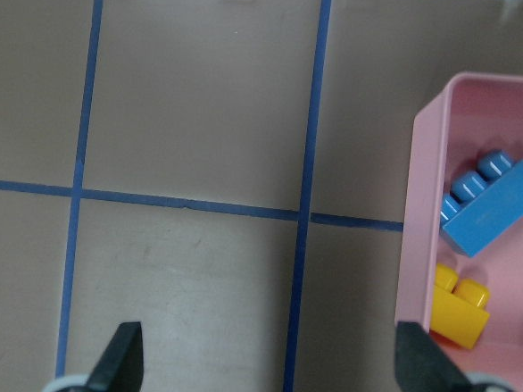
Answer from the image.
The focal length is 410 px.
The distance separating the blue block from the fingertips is 0.30 meters.
